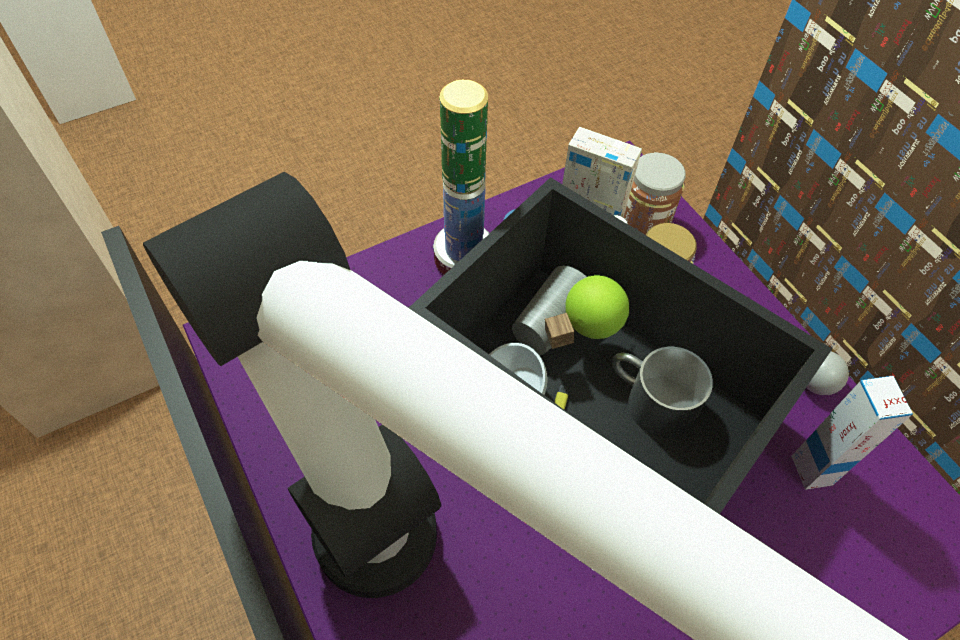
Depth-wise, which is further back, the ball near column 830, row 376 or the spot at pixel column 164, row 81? the spot at pixel column 164, row 81
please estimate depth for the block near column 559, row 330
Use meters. 0.913 metres
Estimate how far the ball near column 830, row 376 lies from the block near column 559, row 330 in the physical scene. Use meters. 0.341 metres
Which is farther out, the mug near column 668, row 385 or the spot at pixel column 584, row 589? the mug near column 668, row 385
